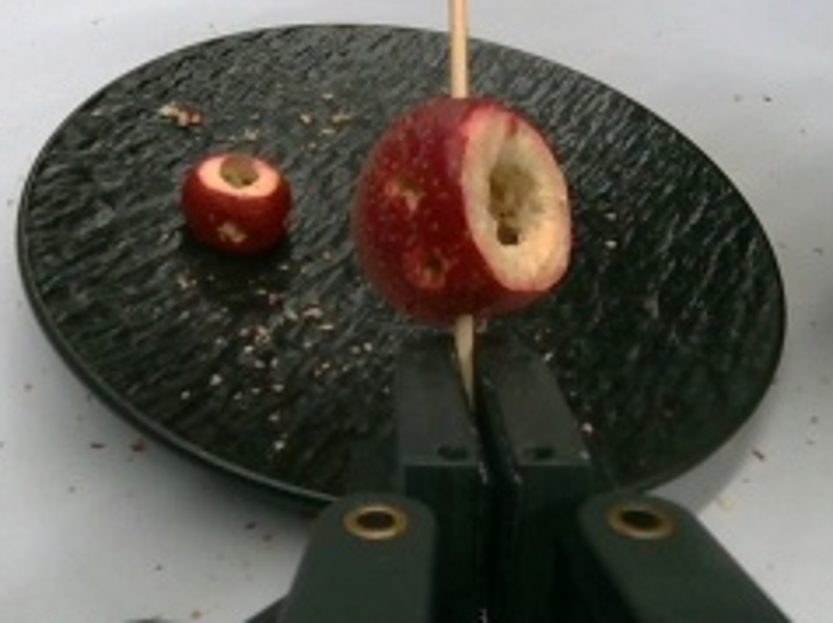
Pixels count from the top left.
Q1. Let's figure out how wide the red fruit at (460,197) is. Roughly is fine. Use a full sentence.
A1. The width of the red fruit at (460,197) is 1 inch.

Q2. Please tell me whether the red fruit at (460,197) or the plate is farther from the camera. Use a full sentence.
A2. Comparing the red fruit at (460,197) with the plate, the object at greater depth is the plate.

